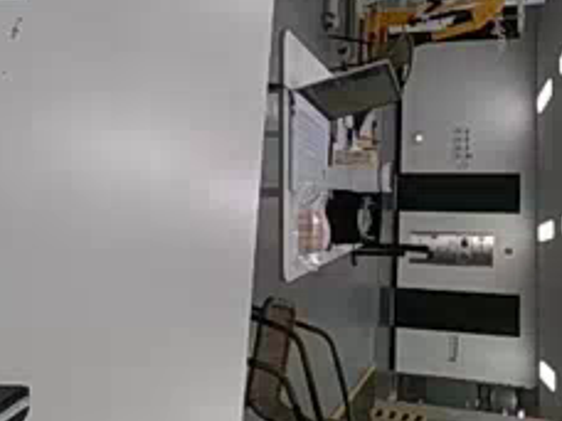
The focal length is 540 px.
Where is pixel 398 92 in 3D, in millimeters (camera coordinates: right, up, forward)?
(316, 321, 1432)

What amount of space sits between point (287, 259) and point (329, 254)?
444 mm

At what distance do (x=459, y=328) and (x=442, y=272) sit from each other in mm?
907

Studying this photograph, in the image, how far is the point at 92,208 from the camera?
0.384 meters

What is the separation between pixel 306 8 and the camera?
3.991 metres

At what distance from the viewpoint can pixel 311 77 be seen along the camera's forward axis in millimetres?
1445

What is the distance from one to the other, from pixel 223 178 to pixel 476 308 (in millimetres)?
8293

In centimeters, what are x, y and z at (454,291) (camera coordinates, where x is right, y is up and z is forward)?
(266.1, -124.3, 822.8)

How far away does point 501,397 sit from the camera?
815.8cm

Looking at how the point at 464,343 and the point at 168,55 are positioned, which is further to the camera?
the point at 464,343

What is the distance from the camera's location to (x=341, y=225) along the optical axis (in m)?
1.681

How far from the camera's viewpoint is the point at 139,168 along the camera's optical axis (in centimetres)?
44.4

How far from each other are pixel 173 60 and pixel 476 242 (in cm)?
821.1

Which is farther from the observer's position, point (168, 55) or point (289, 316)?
point (289, 316)

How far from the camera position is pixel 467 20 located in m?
6.046

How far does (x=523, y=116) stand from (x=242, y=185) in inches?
320.35

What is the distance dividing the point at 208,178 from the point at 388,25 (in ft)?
21.215

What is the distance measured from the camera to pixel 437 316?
8.303 metres

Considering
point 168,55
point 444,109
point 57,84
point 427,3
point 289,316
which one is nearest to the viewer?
point 57,84

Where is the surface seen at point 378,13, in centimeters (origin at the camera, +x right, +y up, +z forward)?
(117.8, 239.4, 636.7)

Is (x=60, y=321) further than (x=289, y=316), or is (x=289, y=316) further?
(x=289, y=316)

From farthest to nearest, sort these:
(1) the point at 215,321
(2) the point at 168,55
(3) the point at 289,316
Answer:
(3) the point at 289,316 > (1) the point at 215,321 > (2) the point at 168,55

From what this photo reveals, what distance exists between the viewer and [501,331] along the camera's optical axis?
8.127 meters
